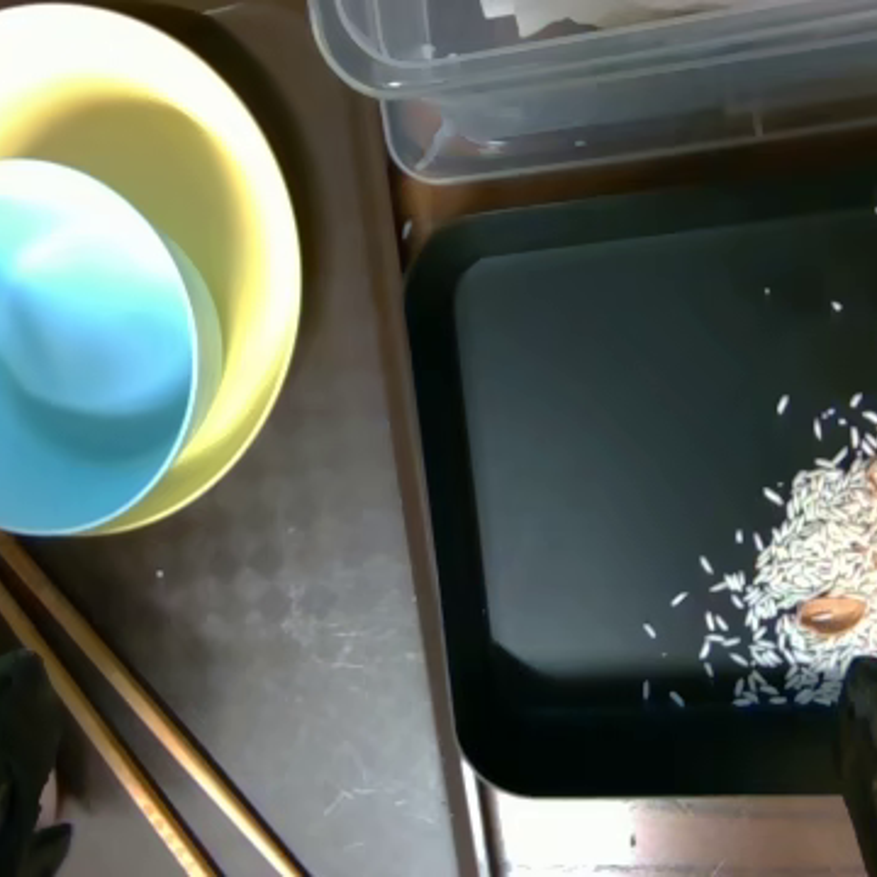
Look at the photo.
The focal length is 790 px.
The distance between the lens and the bowl located at (42, 325) is 29.9cm.
The distance between the lens and the brown serving tray located at (259, 600) is 30.4cm.
The distance between the lens and the black tray located at (612, 352) is 26.9cm.
From the hand's current position, the brown serving tray located at (259, 600) is to the left.
Relative to my fingers, the black tray located at (612, 352) is on my right.
The left/right displacement of the bowl located at (42, 325) relative to the tool tip is 15.0cm left.
